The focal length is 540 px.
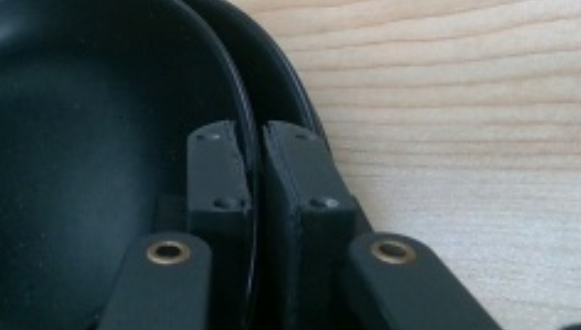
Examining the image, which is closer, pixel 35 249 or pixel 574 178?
pixel 574 178

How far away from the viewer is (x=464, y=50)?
0.162 metres

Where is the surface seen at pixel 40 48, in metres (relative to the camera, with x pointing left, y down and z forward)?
(0.094, -0.044, 0.188)

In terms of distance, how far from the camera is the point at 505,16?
16.3 cm

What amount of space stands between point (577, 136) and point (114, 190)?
0.410ft

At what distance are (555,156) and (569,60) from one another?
2.9 cm

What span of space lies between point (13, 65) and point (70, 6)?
0.035 metres

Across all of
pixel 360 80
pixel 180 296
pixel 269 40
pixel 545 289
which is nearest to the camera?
pixel 180 296

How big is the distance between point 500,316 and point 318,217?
0.226ft

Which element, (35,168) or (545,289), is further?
(35,168)

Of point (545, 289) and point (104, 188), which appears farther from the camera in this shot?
point (104, 188)

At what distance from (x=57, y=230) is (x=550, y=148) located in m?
0.140

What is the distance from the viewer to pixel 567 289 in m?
0.125

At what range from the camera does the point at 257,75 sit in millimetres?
142

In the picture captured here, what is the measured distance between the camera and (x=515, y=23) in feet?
0.527

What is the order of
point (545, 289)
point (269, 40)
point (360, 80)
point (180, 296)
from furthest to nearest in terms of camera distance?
point (360, 80)
point (269, 40)
point (545, 289)
point (180, 296)

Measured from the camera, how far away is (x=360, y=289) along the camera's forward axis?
2.79 inches

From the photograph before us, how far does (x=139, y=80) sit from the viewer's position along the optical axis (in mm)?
168

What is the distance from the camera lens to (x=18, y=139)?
0.182m

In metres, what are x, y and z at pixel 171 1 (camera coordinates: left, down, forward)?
(0.036, -0.049, 0.155)

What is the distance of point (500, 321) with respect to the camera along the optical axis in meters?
0.127

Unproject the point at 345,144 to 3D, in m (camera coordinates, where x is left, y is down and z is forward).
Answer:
(-0.015, -0.006, 0.161)

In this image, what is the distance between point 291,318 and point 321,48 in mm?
118
